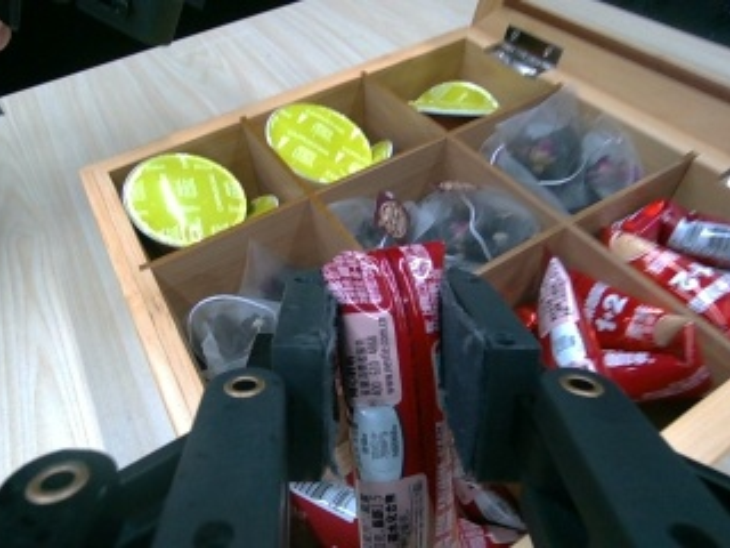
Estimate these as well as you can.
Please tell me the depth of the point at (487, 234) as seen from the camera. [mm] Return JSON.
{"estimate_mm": 188}
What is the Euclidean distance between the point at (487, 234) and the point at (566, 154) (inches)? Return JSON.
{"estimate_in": 2.7}
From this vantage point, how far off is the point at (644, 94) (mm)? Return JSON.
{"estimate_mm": 225}
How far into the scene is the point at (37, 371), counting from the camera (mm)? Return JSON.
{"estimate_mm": 237}
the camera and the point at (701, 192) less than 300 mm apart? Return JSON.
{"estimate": true}
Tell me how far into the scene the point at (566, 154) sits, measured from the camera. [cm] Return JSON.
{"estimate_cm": 22.5}
